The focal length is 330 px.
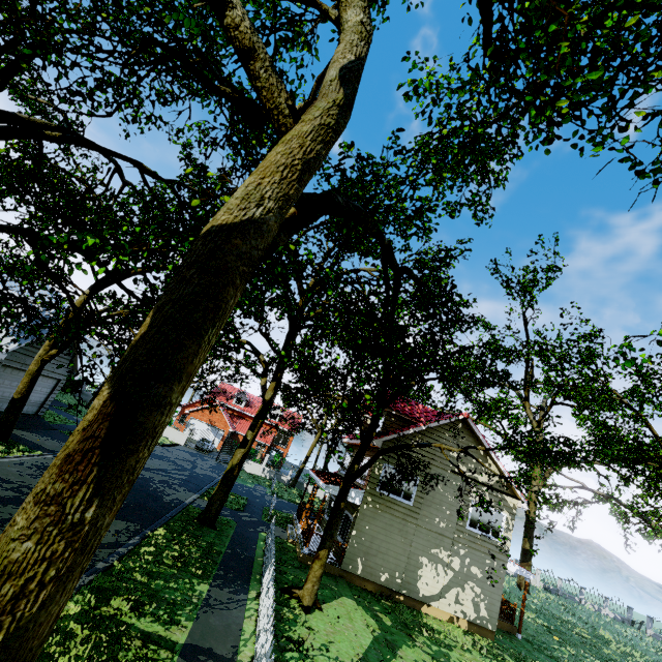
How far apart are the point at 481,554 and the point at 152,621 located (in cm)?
1537

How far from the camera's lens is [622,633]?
31.2 m

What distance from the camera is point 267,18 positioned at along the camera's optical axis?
33.3 ft

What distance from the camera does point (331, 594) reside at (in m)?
13.1

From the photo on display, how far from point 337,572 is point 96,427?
1683cm

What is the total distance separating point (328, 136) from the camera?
161 inches

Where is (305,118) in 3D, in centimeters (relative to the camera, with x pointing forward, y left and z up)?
(400, 31, 257)

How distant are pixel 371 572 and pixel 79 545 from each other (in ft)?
55.6

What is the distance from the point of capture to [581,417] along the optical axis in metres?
32.1

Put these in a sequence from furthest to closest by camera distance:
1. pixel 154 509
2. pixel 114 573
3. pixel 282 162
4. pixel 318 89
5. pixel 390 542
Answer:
pixel 390 542, pixel 154 509, pixel 318 89, pixel 114 573, pixel 282 162

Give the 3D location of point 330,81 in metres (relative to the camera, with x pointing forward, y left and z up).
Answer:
(4.34, 0.01, 3.28)

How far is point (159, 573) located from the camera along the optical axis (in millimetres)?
9867

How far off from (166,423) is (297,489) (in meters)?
38.4

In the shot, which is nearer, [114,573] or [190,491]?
[114,573]

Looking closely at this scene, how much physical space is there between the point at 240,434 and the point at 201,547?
128ft

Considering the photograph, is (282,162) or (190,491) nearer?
(282,162)

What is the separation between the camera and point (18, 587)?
218cm

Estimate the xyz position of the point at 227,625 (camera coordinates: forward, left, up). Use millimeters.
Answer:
(8641, 2714, -7682)

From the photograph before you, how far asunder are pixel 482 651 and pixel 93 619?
48.4 ft

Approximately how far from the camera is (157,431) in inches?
108

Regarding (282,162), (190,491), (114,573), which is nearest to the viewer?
(282,162)

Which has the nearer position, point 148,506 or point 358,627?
point 358,627

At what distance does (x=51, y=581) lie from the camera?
7.36 feet
